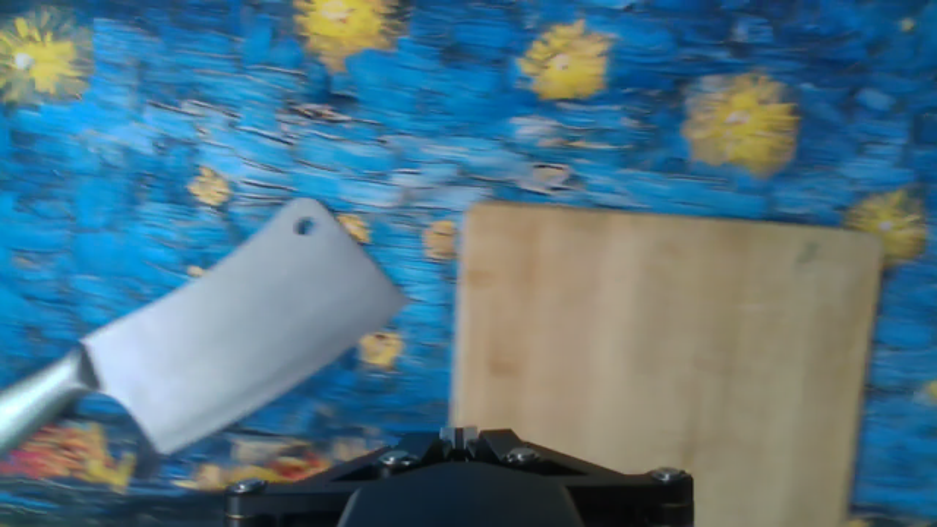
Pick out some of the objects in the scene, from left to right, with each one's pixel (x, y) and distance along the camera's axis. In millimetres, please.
- silver meat cleaver: [205, 356]; 389 mm
- wooden cutting board: [731, 354]; 380 mm

